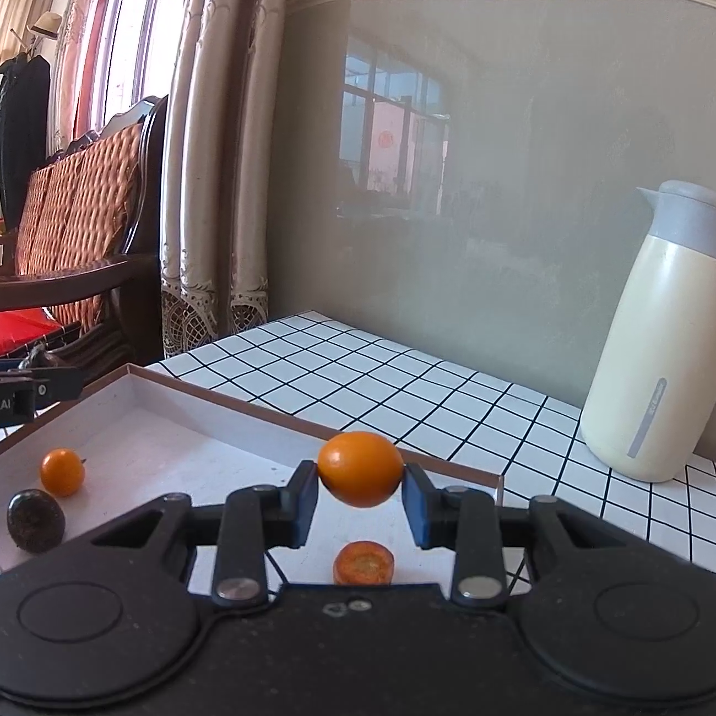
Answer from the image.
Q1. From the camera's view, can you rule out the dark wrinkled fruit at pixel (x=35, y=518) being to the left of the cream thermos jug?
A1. no

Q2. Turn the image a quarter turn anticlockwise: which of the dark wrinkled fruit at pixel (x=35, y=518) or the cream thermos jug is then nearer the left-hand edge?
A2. the cream thermos jug

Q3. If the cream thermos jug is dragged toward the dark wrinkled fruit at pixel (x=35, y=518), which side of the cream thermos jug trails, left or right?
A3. right

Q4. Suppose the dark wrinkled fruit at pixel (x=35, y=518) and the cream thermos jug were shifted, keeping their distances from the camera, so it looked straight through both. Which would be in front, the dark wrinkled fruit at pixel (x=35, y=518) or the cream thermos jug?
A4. the dark wrinkled fruit

